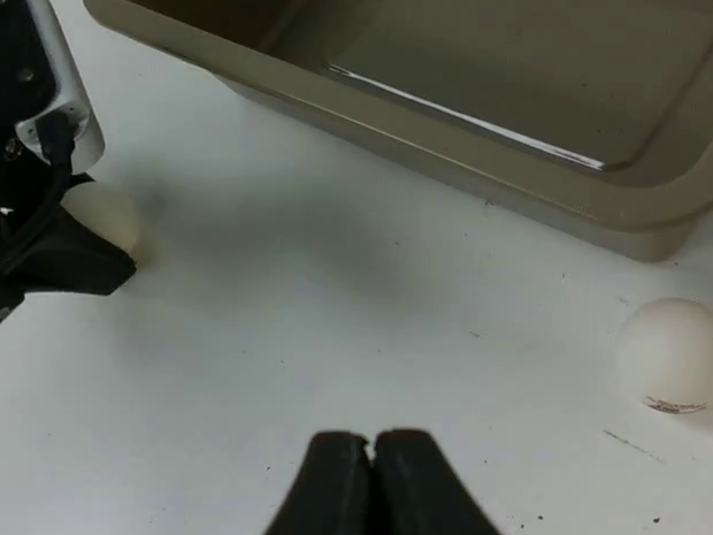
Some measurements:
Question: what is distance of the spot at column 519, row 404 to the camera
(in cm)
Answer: 40.5 centimeters

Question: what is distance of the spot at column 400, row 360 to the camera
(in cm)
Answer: 43.0 centimeters

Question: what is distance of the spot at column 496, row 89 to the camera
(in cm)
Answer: 48.1 centimeters

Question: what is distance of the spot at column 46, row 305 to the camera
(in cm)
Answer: 50.2 centimeters

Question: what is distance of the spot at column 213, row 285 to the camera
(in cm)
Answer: 47.7 centimeters

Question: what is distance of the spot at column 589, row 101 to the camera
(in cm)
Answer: 46.3 centimeters

